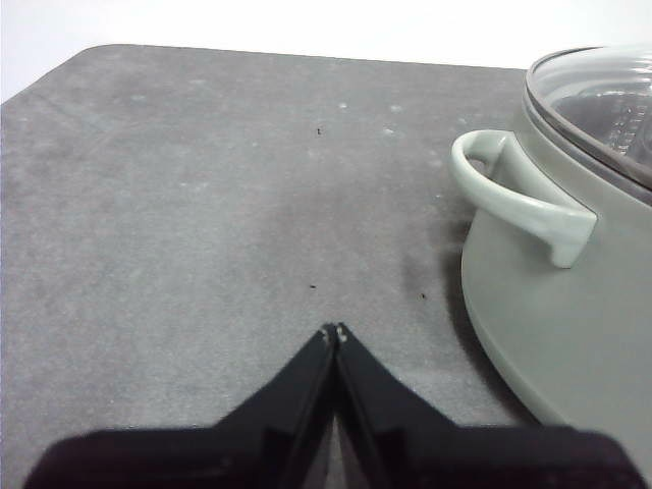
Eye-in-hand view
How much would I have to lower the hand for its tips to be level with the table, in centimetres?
The tips are 10.7 cm up.
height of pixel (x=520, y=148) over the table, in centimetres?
It's 12.2 cm up.
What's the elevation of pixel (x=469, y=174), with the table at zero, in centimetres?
Its height is 12.2 cm.
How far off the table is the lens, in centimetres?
The camera is at 20.9 cm.
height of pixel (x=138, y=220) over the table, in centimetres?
Its height is 0.0 cm.
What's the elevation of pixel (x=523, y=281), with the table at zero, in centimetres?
Its height is 7.6 cm.
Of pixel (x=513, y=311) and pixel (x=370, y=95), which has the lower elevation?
Pixel (x=370, y=95) is lower.
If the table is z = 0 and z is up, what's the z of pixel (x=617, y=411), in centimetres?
It's 5.7 cm up.
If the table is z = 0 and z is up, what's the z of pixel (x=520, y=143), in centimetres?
It's 12.2 cm up.
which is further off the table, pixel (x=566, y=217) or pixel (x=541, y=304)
Pixel (x=566, y=217) is higher.
